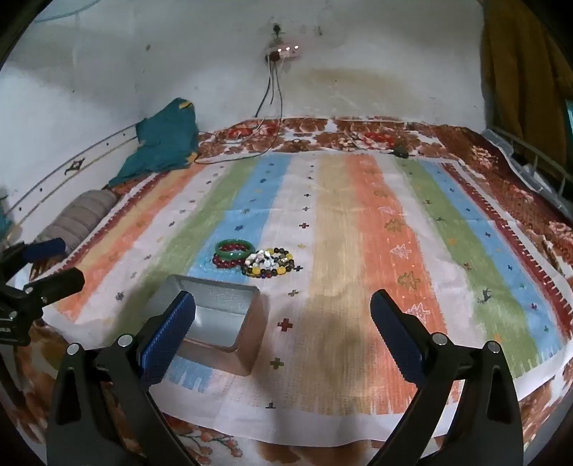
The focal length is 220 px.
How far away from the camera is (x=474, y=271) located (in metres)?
0.30

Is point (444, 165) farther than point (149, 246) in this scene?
Yes

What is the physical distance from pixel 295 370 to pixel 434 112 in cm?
128.0

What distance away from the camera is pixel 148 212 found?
58.8cm

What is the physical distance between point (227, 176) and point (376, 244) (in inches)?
21.10

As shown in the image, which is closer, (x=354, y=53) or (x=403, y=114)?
(x=354, y=53)

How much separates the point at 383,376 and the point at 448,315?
0.14 m

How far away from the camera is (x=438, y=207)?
480 millimetres

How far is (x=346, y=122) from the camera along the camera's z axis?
94.2 cm

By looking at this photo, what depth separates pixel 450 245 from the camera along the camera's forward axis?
14.49 inches

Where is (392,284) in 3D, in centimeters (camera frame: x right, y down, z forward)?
(16.9, 8.2, 32.0)

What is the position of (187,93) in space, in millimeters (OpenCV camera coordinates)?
(-578, -816, 1014)

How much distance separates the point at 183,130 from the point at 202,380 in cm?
116.7

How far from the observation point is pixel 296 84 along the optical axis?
0.93 m

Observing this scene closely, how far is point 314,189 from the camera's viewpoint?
581mm

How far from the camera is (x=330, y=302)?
1.000 ft

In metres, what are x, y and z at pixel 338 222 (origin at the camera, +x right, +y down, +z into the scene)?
(0.109, -0.021, 0.453)

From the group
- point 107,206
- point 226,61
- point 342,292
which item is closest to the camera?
point 342,292

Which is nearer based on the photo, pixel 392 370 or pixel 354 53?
pixel 392 370

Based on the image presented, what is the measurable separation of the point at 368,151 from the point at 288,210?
51.4 cm

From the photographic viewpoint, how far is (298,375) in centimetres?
21.7

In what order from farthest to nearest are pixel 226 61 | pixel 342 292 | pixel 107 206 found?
pixel 226 61 > pixel 107 206 > pixel 342 292

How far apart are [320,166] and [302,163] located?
6.9 cm
